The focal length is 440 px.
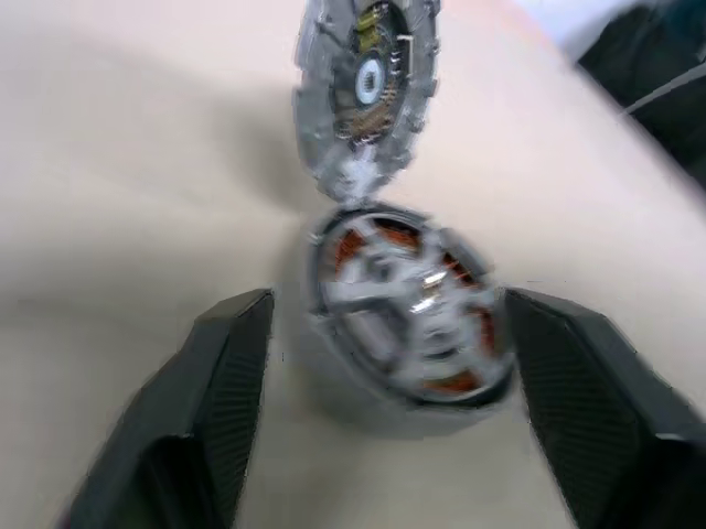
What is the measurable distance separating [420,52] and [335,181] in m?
0.07

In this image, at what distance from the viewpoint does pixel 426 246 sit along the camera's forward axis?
17.9 centimetres

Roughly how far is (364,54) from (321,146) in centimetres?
3.8

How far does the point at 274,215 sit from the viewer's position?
0.18 meters

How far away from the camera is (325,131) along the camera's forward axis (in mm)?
143

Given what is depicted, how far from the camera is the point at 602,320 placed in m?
0.07

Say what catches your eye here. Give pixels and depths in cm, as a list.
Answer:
- spoked rotor (406, 299): 15.5 cm

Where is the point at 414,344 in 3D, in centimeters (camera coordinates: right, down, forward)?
(2.0, 2.6, 14.7)

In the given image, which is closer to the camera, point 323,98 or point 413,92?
point 323,98

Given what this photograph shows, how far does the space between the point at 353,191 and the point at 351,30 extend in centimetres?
5.3

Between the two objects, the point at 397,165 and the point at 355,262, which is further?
the point at 397,165

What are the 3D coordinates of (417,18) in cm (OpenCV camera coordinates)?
(2.4, -9.3, 16.3)

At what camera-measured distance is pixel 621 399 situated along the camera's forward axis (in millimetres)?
62

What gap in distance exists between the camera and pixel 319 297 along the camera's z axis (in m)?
0.14

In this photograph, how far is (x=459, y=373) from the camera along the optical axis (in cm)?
14.7

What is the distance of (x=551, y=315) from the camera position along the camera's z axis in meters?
0.08

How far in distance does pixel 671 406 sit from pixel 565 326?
0.02 metres

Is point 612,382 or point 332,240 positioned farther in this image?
point 332,240
